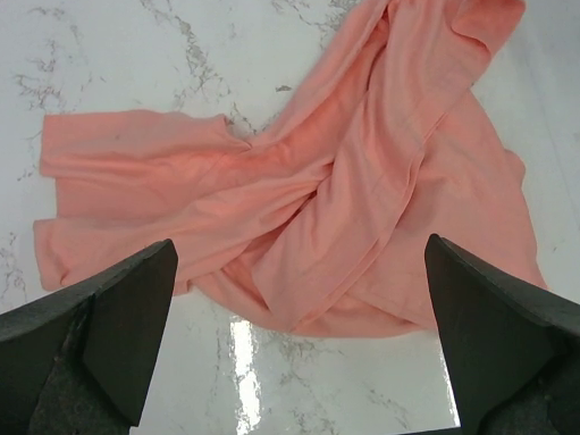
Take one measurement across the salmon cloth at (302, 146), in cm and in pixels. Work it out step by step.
True span ≈ 41.1 cm
Endpoints: (41, 164), (495, 133)
Span in the image = sqrt((495 - 41)^2 + (164 - 133)^2) = 455 px
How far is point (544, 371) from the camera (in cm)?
7.6
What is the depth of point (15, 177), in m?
0.408
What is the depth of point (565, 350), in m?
0.070
